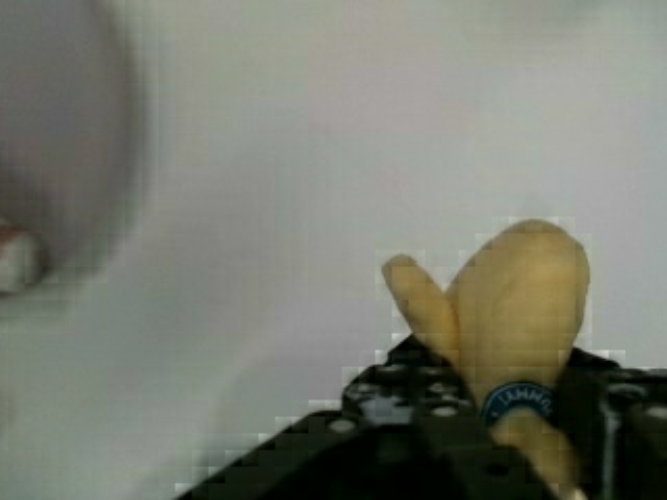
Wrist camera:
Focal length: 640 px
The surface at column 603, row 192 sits 0.375 m from the camera.
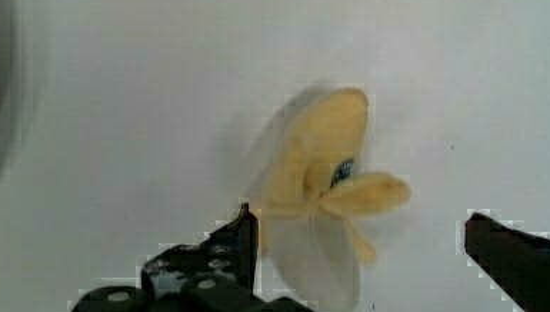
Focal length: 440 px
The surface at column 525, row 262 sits 0.133 m from the camera.
